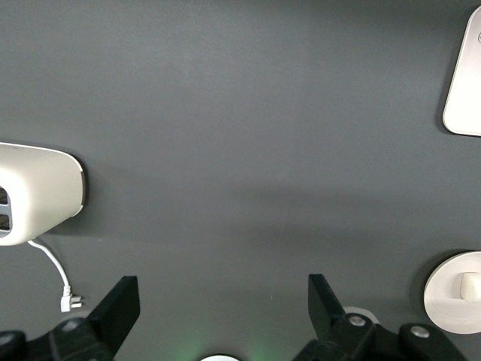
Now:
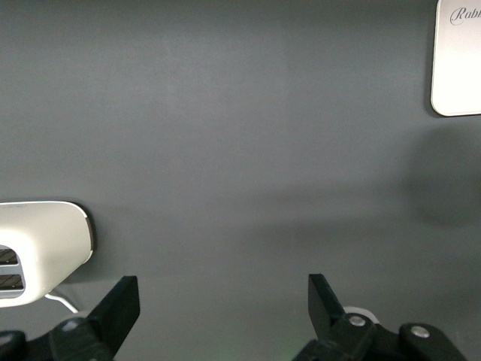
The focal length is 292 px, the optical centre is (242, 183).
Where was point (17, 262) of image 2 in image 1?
[7, 202]
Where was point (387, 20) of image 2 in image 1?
[416, 26]
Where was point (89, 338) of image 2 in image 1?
on the gripper
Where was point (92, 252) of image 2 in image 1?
[82, 206]
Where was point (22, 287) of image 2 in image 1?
[8, 229]
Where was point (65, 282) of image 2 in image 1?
[50, 232]
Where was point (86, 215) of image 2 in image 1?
[81, 169]
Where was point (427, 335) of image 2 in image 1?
on the gripper
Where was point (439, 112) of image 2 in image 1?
[448, 128]
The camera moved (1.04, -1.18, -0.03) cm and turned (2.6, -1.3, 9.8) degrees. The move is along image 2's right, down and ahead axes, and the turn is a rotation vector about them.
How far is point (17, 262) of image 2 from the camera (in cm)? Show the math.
Match in image 1: (7, 202)
Lens distortion: small
Corrected for the turn = (7, 202) rotated by (-2.6, 1.3, -9.8) degrees = (24, 254)
Disparity in y = 254 - 262 = -8 px, too small to triangulate
Estimated depth ~ 43.8 cm
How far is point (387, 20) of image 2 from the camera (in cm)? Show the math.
Match in image 1: (416, 26)
Lens distortion: small
Corrected for the turn = (416, 26) rotated by (-2.6, 1.3, -9.8) degrees = (393, 14)
Disparity in x = 393 - 387 = 6 px, too small to triangulate
Estimated depth ~ 50.9 cm
